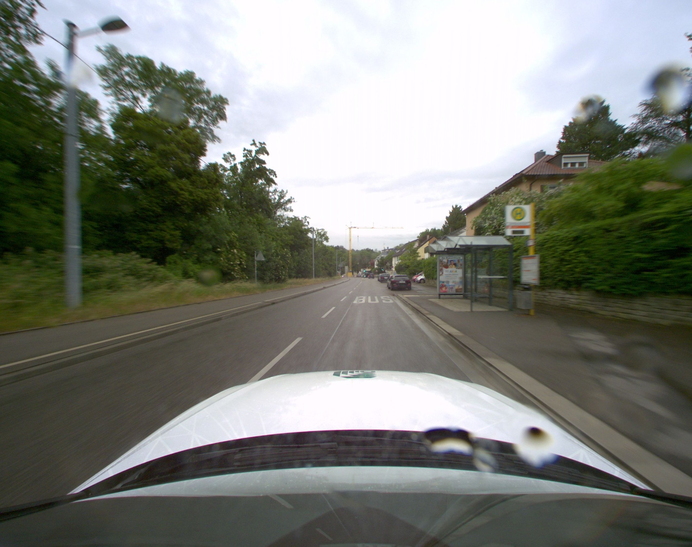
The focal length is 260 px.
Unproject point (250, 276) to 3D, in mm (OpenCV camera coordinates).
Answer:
(-8205, 386, 21259)

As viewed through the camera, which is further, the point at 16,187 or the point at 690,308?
the point at 16,187

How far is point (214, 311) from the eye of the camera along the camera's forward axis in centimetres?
946

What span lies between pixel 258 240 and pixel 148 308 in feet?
56.1

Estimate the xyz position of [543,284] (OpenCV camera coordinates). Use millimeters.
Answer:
(7558, 480, 10142)

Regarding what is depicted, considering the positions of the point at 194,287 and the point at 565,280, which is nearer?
the point at 565,280

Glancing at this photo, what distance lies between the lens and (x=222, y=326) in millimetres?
7557

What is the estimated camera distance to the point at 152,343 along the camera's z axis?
544cm

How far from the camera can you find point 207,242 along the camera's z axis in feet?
56.5

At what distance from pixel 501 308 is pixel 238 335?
8967 mm

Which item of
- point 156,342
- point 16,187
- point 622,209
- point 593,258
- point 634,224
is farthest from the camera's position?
point 16,187

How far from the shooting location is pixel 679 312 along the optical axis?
580 cm

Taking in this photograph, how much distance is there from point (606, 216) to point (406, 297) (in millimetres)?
8895

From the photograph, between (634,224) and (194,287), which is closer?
(634,224)

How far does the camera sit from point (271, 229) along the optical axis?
35694mm

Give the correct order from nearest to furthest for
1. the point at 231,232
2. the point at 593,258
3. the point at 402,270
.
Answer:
the point at 593,258, the point at 231,232, the point at 402,270

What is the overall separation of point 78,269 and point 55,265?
219 centimetres

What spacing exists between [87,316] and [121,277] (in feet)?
10.5

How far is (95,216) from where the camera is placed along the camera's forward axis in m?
15.7

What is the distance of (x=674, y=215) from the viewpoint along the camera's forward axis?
570cm

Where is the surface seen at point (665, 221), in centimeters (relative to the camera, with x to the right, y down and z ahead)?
(715, -114, 588)

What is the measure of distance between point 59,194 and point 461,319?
613 inches

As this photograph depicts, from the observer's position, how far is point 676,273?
571 cm
